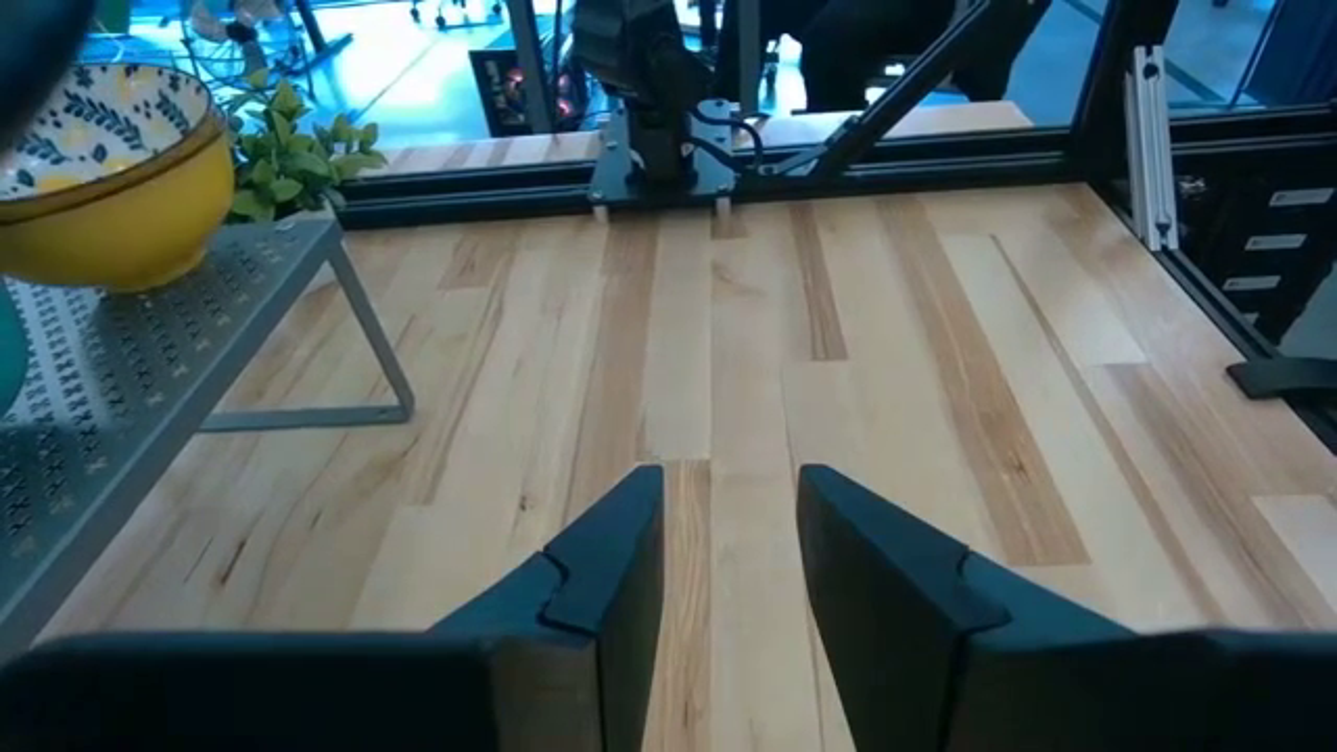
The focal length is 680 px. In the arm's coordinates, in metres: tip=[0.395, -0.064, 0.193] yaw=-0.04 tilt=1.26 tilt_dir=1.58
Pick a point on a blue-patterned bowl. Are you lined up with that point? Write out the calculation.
Blue-patterned bowl: pixel (128, 118)
Where the gripper would land, going straight down: below the image
Offset right in the image ≈ -0.272 m
Offset up in the image ≈ 0.256 m
Image right, in the arm's axes = (cos(yaw), sin(yaw)) = (cos(-0.04), sin(-0.04)) = (0.999, -0.040)
Image up, in the arm's axes = (-sin(yaw), cos(yaw)) = (0.040, 0.999)
Move = offset right · image right + offset up · image up = -0.272 · (0.999, -0.040) + 0.256 · (0.040, 0.999) = (-0.261, 0.267) m
New position = tip + move = (0.395, -0.064) + (-0.261, 0.267) = (0.134, 0.203) m
Distance to move = √((-0.261)² + 0.267²) = 0.373 m
Lined up (within 0.02 m)? 0.373 ≥ 0.02, so no
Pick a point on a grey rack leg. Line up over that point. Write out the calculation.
Grey rack leg: pixel (368, 414)
Where the gripper would land, going straight down: below the image
Offset right in the image ≈ -0.231 m
Offset up in the image ≈ 0.251 m
Image right, in the arm's axes = (cos(yaw), sin(yaw)) = (cos(-0.04), sin(-0.04)) = (0.999, -0.040)
Image up, in the arm's axes = (-sin(yaw), cos(yaw)) = (0.040, 0.999)
Move = offset right · image right + offset up · image up = -0.231 · (0.999, -0.040) + 0.251 · (0.040, 0.999) = (-0.221, 0.260) m
New position = tip + move = (0.395, -0.064) + (-0.221, 0.260) = (0.174, 0.196) m
Distance to move = √((-0.221)² + 0.260²) = 0.341 m
Lined up already (within 0.02 m)? 0.341 ≥ 0.02, so no
